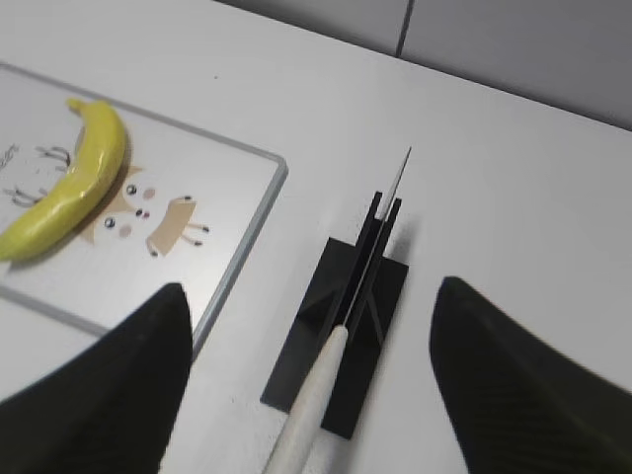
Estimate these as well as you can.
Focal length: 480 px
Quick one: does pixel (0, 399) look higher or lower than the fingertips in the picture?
lower
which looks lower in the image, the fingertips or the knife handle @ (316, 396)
the knife handle @ (316, 396)
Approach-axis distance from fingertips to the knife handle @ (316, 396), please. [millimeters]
99
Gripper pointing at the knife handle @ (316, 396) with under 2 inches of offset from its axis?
no
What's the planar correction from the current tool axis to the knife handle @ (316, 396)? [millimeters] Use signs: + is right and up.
[3, -123]
